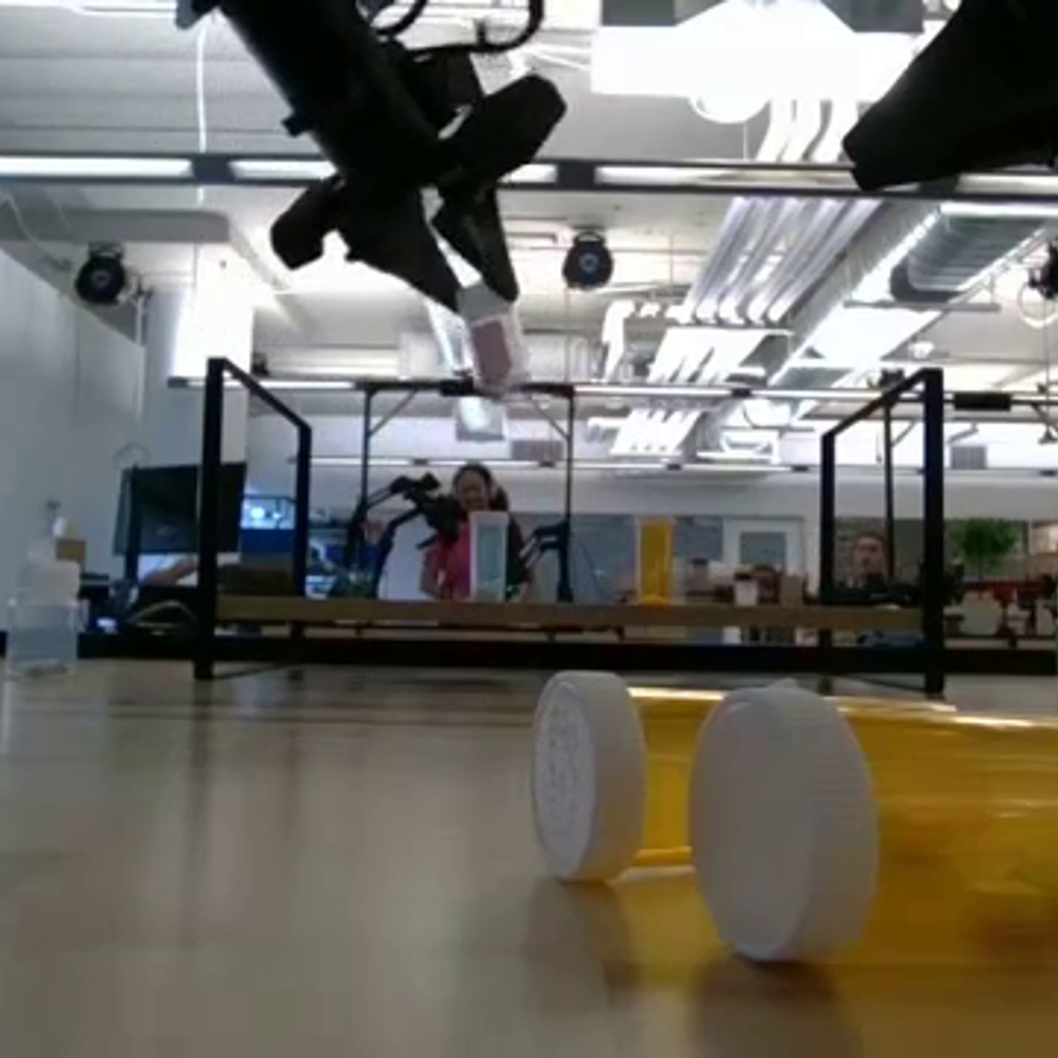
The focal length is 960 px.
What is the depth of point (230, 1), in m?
0.449
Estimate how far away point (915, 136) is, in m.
0.361
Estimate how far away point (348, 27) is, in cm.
46.4
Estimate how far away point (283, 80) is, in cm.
47.2
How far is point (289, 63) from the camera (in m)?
0.463
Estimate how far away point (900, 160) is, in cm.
40.5
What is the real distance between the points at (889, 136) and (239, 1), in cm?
30.0
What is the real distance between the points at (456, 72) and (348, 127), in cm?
8.8
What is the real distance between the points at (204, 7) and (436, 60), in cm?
12.8
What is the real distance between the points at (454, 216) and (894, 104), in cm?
22.0
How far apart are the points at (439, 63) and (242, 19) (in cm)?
10.9
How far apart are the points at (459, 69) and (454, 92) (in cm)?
1.7
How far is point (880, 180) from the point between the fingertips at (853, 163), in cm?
2.0
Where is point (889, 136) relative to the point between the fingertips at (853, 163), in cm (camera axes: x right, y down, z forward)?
0.4, 0.1, -2.9
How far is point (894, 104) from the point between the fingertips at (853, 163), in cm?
3.4
